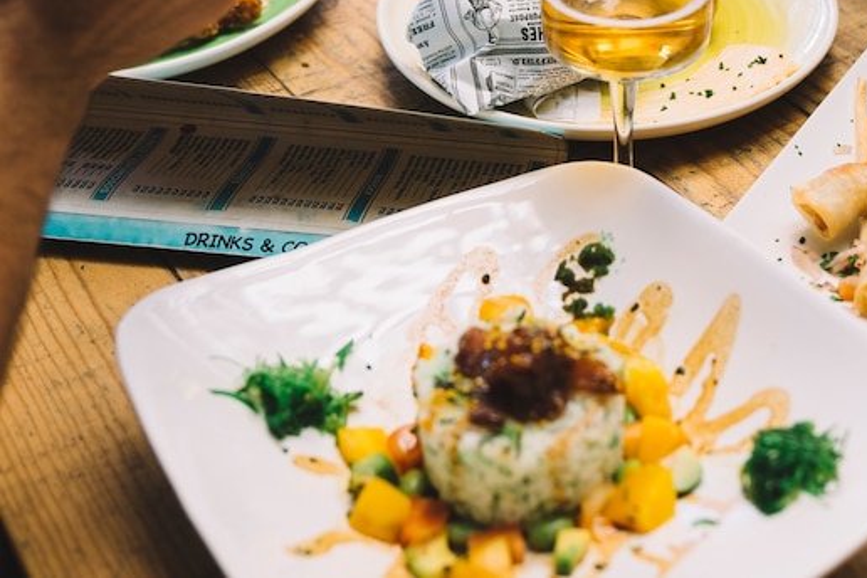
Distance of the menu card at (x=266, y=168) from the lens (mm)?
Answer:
That's 922 mm.
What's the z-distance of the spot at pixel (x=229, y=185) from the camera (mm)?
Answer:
Around 914 mm.
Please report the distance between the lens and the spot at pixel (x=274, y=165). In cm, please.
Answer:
Roughly 92.2 cm from the viewpoint.
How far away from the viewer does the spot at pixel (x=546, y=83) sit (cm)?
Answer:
Roughly 95.8 cm.
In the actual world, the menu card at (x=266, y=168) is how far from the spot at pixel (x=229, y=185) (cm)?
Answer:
Around 2.1 cm, point to point.
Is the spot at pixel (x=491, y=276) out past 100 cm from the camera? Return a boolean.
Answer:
False
